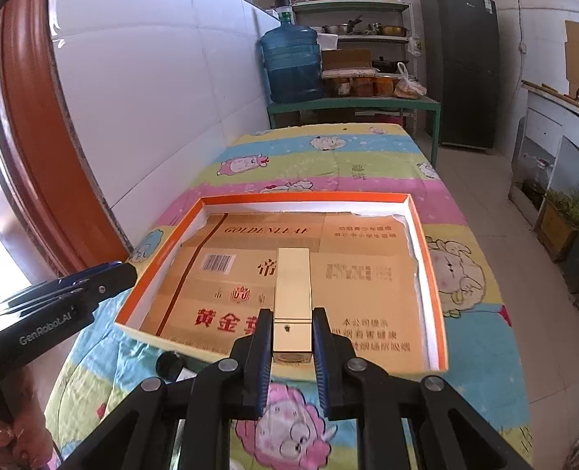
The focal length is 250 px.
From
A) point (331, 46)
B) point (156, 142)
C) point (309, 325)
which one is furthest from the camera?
point (331, 46)

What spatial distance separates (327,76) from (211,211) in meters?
0.98

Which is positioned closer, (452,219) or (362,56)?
(452,219)

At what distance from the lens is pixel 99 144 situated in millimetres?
281

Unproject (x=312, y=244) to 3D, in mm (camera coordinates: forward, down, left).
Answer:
(287, 11, -25)

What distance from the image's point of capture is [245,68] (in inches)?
31.57

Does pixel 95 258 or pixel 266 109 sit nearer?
pixel 95 258

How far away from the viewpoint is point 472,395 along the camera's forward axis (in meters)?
0.13

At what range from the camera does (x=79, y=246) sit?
26.3cm

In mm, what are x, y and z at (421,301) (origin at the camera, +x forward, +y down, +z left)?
(206, 60, -121)

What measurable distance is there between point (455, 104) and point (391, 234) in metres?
2.03

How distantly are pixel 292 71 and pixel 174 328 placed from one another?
3.766 feet

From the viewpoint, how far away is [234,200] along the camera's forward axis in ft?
1.17

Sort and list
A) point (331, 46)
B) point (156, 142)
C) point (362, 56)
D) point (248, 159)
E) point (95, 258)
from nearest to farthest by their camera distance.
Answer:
point (95, 258) → point (156, 142) → point (248, 159) → point (362, 56) → point (331, 46)

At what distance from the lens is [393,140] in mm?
543

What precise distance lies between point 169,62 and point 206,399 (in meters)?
0.59

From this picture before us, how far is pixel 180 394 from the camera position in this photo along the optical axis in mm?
63

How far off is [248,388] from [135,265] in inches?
12.76

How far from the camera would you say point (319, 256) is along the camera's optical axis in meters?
0.27

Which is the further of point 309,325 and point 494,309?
point 494,309

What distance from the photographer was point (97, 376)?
18.1 centimetres

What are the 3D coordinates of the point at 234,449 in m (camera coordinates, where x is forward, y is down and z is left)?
(0.132, 0.155, 0.041)

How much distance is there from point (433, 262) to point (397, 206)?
3.53 inches
